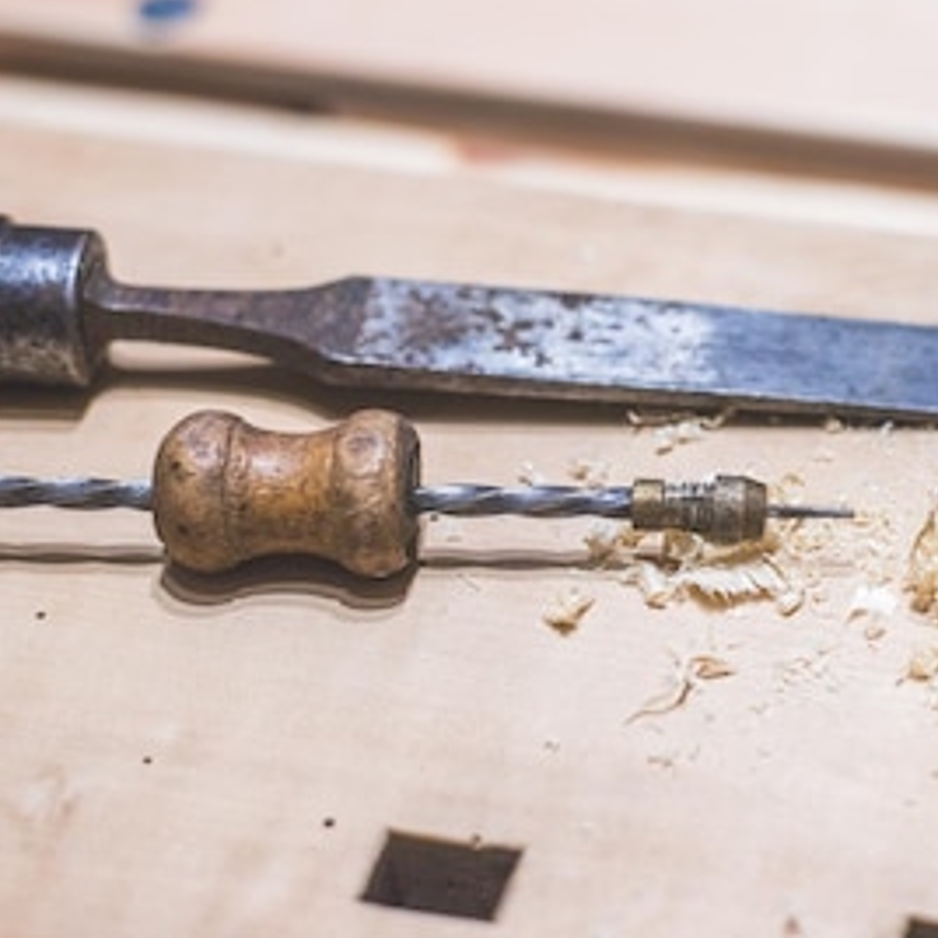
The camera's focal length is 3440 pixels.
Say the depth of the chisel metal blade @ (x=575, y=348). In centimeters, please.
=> 71.4
